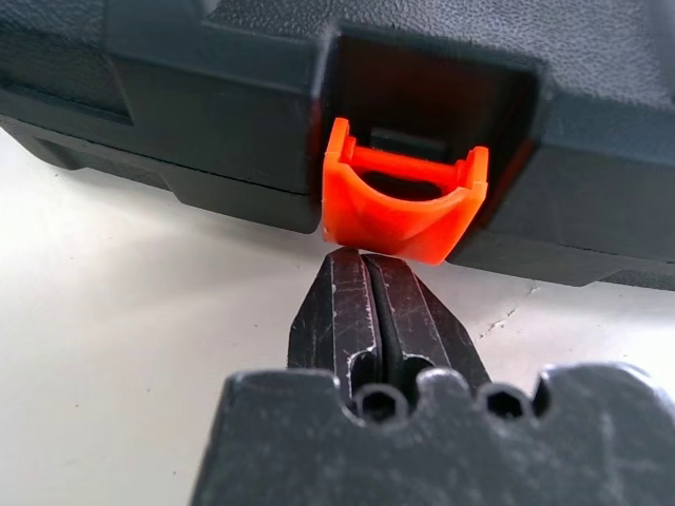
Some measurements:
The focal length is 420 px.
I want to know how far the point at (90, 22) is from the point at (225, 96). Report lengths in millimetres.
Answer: 24 mm
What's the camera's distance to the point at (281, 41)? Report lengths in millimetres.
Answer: 61 mm
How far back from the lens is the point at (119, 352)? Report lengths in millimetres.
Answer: 104 mm
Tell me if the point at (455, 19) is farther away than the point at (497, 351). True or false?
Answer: False
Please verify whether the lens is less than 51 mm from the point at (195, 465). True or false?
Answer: False
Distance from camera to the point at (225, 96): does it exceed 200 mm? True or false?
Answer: False
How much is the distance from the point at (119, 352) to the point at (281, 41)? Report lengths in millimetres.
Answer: 85 mm
